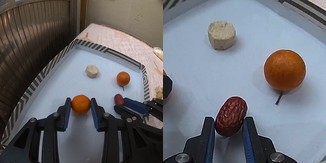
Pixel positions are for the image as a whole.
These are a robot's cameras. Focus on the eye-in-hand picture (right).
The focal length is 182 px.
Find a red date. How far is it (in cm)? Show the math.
Location: (231, 116)
Opposite edges: (221, 135), (241, 97)
Size in pixels = √((241 - 221)² + (135 - 97)²) = 43 px
Physical size ≈ 2.9 cm
Distance from the camera = focal length × physical size / size in pixels = 182 × 2.9 / 43 = 12.3 cm
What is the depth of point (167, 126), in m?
0.140
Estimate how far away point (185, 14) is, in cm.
22.1
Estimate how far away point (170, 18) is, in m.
0.216
